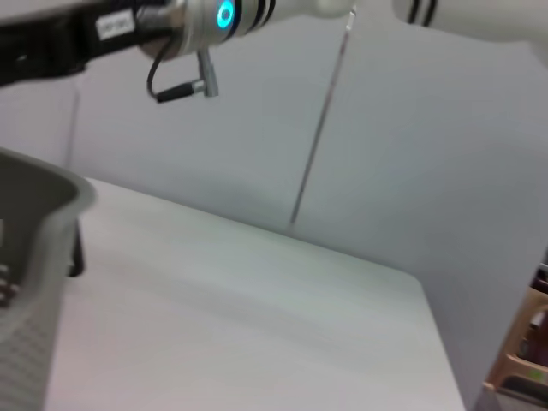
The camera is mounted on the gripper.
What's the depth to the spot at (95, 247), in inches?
24.9 in
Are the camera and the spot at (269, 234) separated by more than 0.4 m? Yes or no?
Yes
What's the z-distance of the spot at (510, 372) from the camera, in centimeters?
189.2 cm
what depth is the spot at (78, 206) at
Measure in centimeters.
26.6 cm
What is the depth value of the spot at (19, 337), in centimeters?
25.0 cm
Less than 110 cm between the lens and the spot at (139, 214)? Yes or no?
Yes
